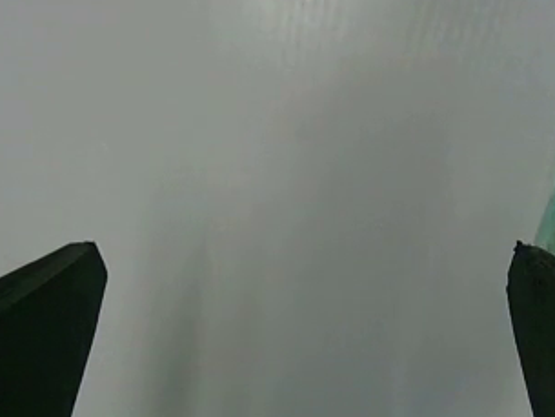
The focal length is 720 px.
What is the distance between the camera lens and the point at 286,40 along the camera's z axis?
0.887 feet

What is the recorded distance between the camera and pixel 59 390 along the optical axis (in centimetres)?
13.3

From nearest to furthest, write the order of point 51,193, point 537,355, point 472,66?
point 537,355, point 472,66, point 51,193

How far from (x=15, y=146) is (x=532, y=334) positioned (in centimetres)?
22.2

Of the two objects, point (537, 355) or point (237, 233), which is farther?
point (237, 233)

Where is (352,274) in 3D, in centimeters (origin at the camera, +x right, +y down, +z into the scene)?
(3.0, 2.6, 28.6)

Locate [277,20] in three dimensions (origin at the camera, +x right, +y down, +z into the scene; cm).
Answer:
(0.0, -7.1, 26.9)

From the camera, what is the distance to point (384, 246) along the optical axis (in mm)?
283

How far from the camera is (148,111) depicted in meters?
0.280

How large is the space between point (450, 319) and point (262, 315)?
76 millimetres

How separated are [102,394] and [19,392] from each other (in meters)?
0.196

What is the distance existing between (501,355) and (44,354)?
8.33 inches

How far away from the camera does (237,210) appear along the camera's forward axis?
0.934 ft

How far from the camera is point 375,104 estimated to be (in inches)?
10.73

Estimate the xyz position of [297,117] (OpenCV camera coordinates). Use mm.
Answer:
(8, -35, 276)

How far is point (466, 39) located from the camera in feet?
0.869

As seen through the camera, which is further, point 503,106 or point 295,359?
point 295,359

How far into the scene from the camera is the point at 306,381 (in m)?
0.296

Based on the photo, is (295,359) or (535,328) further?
(295,359)

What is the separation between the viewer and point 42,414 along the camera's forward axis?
126 mm

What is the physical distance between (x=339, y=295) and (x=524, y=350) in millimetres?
154

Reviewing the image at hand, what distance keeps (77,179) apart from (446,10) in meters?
0.158

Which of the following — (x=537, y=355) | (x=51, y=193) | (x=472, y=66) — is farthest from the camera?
(x=51, y=193)
